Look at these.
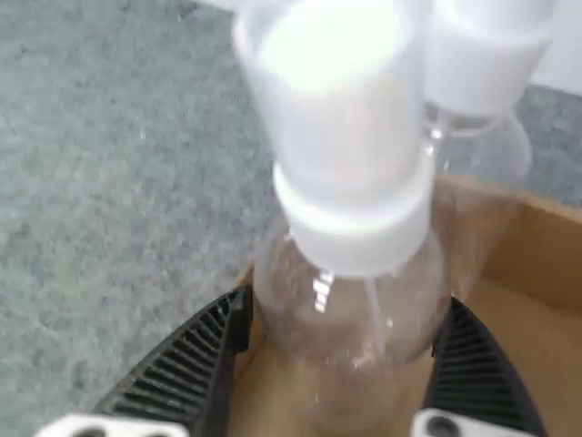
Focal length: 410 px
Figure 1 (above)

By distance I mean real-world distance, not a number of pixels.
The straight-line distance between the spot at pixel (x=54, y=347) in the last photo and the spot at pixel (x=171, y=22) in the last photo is 10.6 inches.
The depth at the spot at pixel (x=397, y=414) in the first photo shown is 6.0 inches.
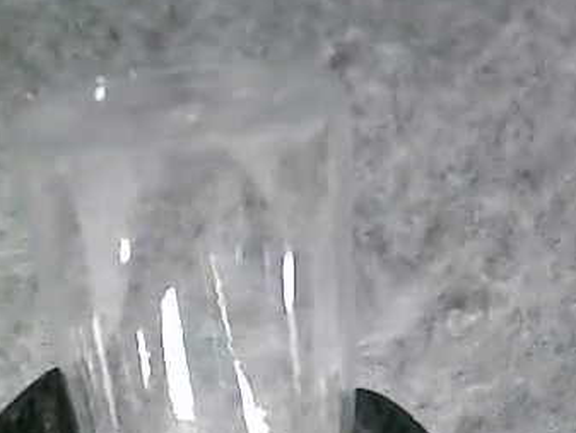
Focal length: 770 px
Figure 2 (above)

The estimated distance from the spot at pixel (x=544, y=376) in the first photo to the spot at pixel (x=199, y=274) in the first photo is 5.9 inches.
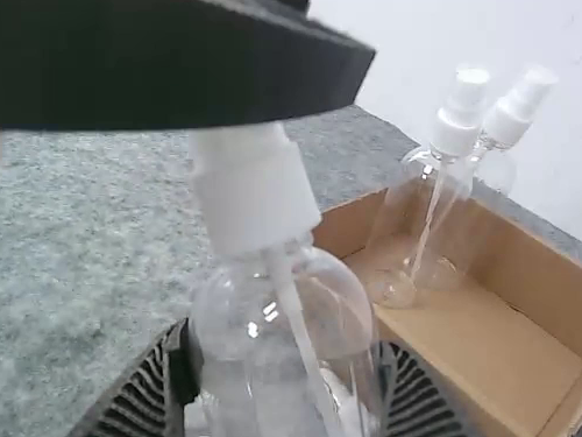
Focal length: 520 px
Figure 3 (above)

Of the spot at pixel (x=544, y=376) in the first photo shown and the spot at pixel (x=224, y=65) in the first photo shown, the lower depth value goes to the spot at pixel (x=544, y=376) in the first photo shown.
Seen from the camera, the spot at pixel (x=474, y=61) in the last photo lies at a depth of 19.0 inches.
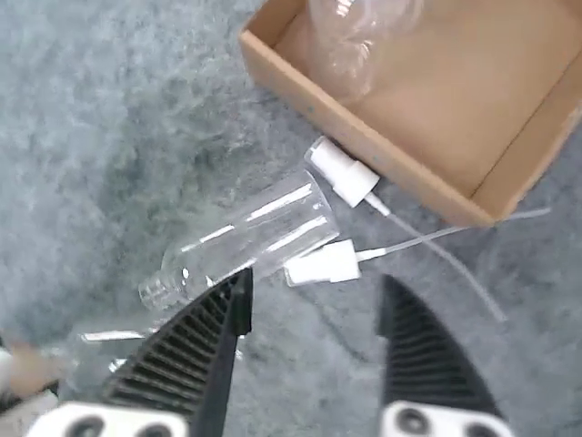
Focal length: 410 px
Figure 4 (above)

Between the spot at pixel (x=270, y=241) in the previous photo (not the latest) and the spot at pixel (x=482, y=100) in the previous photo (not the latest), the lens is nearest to the spot at pixel (x=270, y=241) in the previous photo (not the latest).
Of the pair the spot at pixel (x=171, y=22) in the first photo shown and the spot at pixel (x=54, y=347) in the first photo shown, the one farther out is the spot at pixel (x=171, y=22) in the first photo shown.
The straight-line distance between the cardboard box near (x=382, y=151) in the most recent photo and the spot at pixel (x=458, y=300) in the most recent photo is 4.1 inches.
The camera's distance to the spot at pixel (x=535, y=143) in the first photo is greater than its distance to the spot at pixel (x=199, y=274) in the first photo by 1.6 inches.
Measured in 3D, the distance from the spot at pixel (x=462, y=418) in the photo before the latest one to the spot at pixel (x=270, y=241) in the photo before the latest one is 1.8 inches.
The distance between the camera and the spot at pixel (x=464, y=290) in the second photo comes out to 7.1 inches.
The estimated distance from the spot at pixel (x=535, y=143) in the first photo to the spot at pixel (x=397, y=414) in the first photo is 6.8 inches.
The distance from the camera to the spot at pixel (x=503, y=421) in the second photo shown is 8.0 inches.
